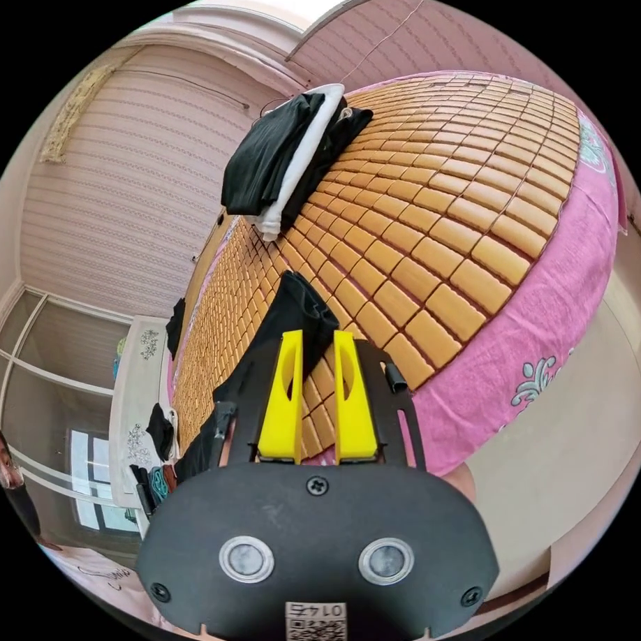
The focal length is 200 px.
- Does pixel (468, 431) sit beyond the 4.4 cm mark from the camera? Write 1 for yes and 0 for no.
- 1
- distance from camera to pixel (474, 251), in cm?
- 9.3 cm, roughly.
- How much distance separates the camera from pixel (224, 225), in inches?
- I'd estimate 33.1 in.
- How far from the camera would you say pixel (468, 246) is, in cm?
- Around 9.6 cm.
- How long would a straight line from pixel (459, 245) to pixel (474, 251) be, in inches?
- approx 0.4 in
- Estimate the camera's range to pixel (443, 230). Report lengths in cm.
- Close to 11.1 cm.
